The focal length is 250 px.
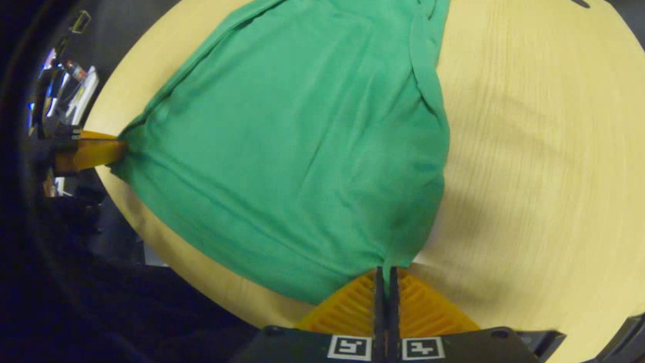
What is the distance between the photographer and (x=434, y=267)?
0.441 ft

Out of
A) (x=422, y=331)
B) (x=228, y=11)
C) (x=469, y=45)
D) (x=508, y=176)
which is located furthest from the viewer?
(x=228, y=11)

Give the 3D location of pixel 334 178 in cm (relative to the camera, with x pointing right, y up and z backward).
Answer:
(0.8, 0.2, -16.3)

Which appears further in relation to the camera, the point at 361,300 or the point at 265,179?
the point at 265,179

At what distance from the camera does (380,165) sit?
0.15 m

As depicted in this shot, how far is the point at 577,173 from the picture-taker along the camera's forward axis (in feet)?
0.35

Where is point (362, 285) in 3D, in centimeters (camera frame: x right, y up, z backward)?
(1.8, -6.5, -12.3)

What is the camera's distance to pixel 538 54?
0.437 feet

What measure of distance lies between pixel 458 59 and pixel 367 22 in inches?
3.93

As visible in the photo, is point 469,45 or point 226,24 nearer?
point 469,45

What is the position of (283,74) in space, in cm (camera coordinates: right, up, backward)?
(-3.9, 10.4, -19.8)

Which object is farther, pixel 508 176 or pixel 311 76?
pixel 311 76

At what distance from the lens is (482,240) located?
12.7cm

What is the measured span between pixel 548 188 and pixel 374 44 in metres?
0.20

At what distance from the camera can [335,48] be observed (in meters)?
0.19

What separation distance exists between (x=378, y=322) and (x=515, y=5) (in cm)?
37.4

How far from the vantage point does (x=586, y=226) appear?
3.84 inches

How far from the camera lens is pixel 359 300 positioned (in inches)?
4.24

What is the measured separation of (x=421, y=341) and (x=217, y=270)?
0.17 meters

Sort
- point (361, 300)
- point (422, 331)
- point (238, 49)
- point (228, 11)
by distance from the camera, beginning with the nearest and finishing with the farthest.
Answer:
point (422, 331) < point (361, 300) < point (238, 49) < point (228, 11)

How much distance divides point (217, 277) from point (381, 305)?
0.473ft

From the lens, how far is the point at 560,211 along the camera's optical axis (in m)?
0.11

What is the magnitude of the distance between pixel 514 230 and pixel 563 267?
5.9 centimetres
